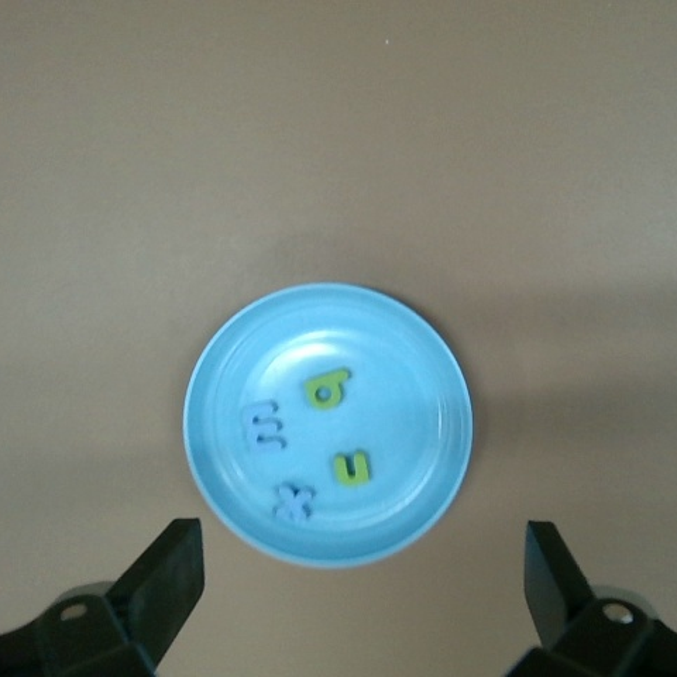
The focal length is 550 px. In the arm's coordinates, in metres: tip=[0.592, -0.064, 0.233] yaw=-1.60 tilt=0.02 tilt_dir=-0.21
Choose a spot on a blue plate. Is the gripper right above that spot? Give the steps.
Blue plate: pixel (329, 408)
Spot straight below the gripper: (383, 408)
Error right in the picture ~ -0.039 m
Error up in the picture ~ 0.001 m
Picture right, in the arm's axes = (cos(yaw), sin(yaw)) = (cos(-1.60), sin(-1.60)) = (-0.029, -1.000)
Picture up, in the arm's axes = (-sin(yaw), cos(yaw)) = (1.000, -0.029)
Move = error right * picture right + error up * picture up = -0.039 * (-0.029, -1.000) + 0.001 * (1.000, -0.029) = (0.002, 0.039) m
Target = tip + move = (0.592, -0.064) + (0.002, 0.039) = (0.594, -0.025) m
Distance to move = sqrt(0.002**2 + 0.039**2) = 0.039 m
Lined up (within 0.02 m)? 0.039 >= 0.02, so no
